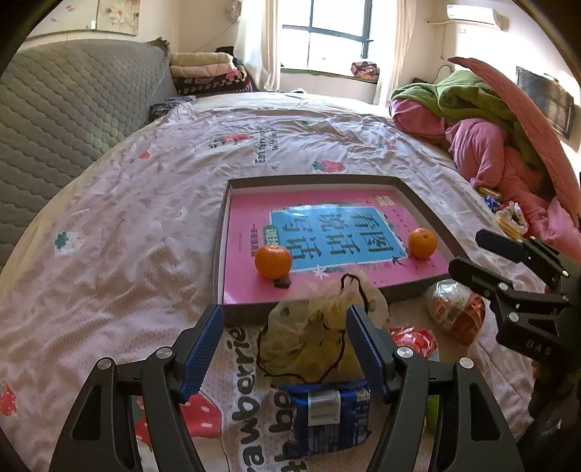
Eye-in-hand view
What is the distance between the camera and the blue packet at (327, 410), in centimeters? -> 11.9 cm
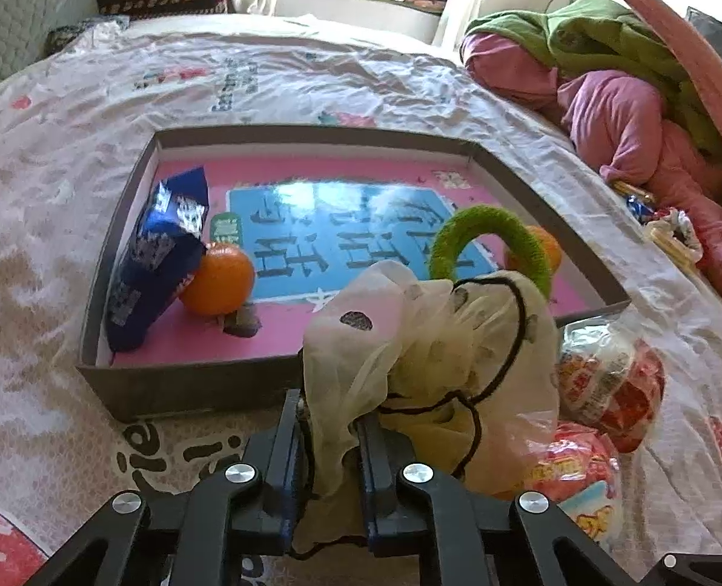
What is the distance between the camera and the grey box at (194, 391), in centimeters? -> 12.5 cm
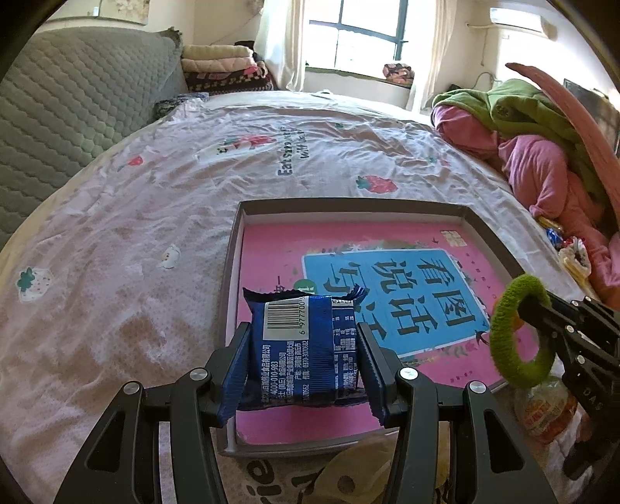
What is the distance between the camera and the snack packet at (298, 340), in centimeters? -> 10.3 cm
